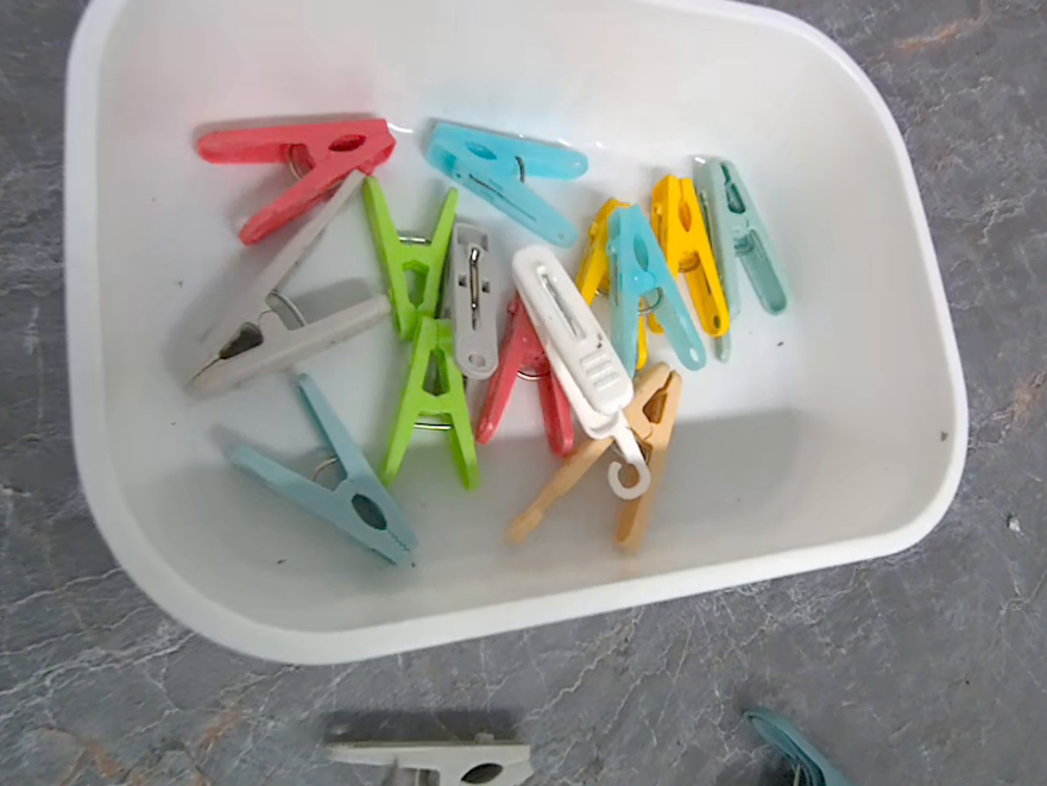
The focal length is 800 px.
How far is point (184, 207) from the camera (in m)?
0.224
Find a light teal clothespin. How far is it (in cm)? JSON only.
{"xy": [743, 245], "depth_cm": 30.2}
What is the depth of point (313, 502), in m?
0.212
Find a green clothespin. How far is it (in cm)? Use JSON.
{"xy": [410, 256], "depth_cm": 24.1}
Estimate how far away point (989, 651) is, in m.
0.317
